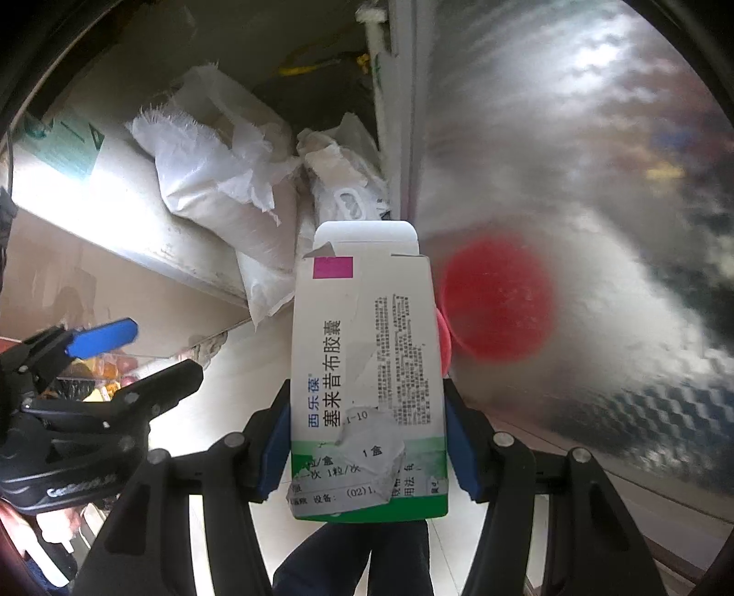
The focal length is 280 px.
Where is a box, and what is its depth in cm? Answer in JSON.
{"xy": [368, 437], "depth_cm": 8.7}
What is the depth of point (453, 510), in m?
0.56
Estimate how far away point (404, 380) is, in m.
0.10
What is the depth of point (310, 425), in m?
0.09
